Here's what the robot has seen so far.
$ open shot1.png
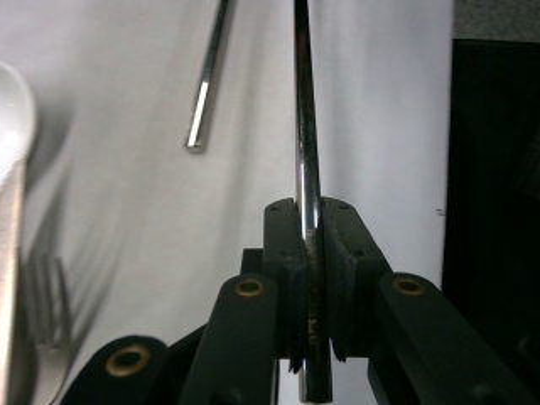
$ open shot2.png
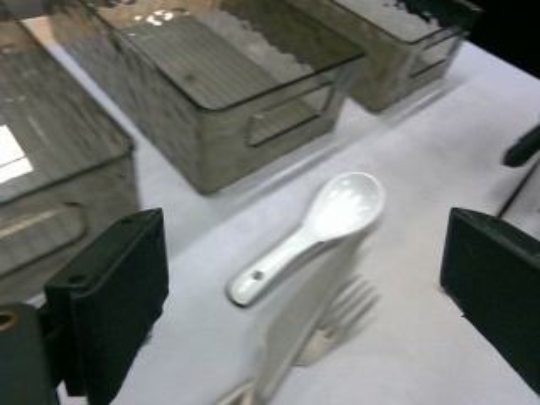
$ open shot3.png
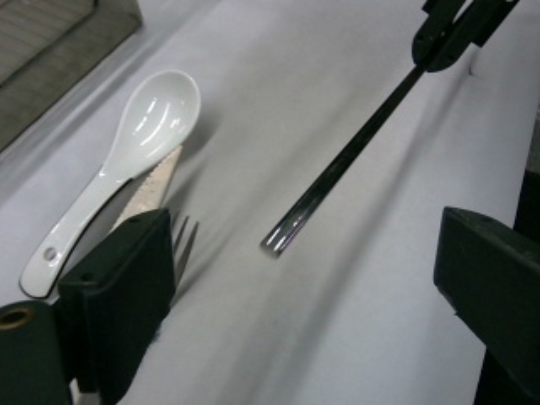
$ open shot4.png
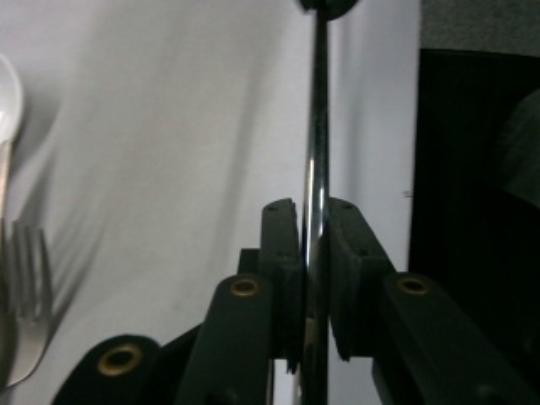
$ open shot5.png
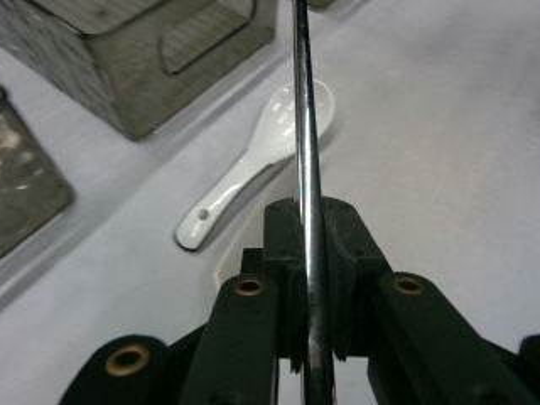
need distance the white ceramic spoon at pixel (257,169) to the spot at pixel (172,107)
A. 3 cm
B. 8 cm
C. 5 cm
B. 8 cm
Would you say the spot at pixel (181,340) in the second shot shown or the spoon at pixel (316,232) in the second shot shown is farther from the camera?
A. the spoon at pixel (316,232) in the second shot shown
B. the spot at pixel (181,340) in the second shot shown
A. the spoon at pixel (316,232) in the second shot shown
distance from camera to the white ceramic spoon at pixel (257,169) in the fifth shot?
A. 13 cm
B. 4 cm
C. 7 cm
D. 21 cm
D. 21 cm
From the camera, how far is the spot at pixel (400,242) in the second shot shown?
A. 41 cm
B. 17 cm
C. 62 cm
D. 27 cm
D. 27 cm
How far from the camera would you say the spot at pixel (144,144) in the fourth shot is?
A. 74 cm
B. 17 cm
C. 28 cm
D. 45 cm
B. 17 cm
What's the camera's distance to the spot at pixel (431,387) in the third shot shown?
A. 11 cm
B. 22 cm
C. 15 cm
C. 15 cm
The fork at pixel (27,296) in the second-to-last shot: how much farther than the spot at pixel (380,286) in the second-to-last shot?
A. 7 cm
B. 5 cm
A. 7 cm
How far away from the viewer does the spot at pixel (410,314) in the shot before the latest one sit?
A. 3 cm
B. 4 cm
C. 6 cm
C. 6 cm
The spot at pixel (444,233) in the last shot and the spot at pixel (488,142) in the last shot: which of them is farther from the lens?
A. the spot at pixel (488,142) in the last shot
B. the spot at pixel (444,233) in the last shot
A. the spot at pixel (488,142) in the last shot
